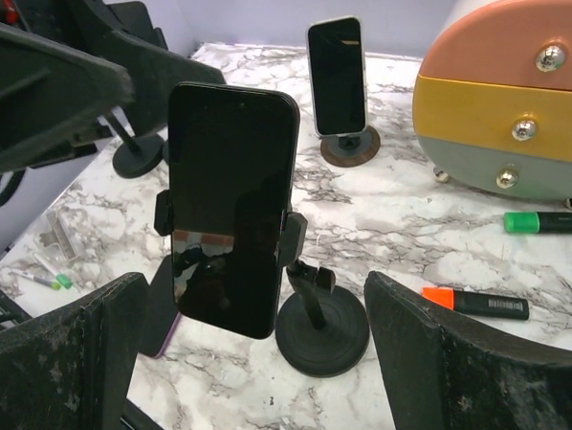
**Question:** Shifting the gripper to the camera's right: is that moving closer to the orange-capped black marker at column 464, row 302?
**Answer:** Yes

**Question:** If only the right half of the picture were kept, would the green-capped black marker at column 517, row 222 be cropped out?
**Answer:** No

